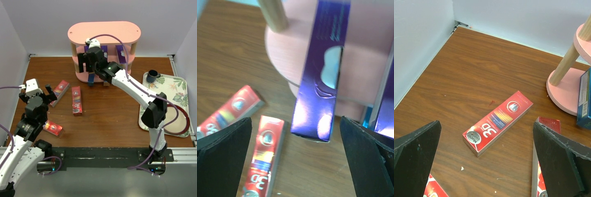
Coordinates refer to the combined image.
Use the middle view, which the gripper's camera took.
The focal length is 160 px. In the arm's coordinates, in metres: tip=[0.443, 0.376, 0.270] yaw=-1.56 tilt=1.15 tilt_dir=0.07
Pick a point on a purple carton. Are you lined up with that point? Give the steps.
Purple carton: at (320, 82)
Going straight down, the gripper lands at: (297, 122)
Error right in the picture ≈ 0.024 m
Error up in the picture ≈ 0.043 m
Picture right, in the arm's axes = (cos(yaw), sin(yaw)) = (cos(-1.56), sin(-1.56)) = (0.011, -1.000)
Picture up, in the arm's axes = (-sin(yaw), cos(yaw)) = (1.000, 0.011)
Move = error right × picture right + error up × picture up = 0.024 × (0.011, -1.000) + 0.043 × (1.000, 0.011) = (0.043, -0.024) m
Goal = tip + move = (0.443, 0.376) + (0.043, -0.024) = (0.486, 0.352) m
Length of the move = √(0.043² + (-0.024)²) = 0.049 m
Lined up (within 0.02 m)? 0.049 ≥ 0.02, so no
